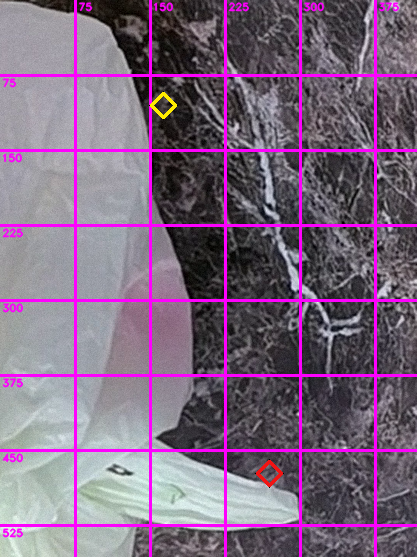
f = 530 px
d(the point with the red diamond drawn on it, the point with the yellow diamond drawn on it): 25.0 cm
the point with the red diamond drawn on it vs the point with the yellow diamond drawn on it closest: the point with the yellow diamond drawn on it
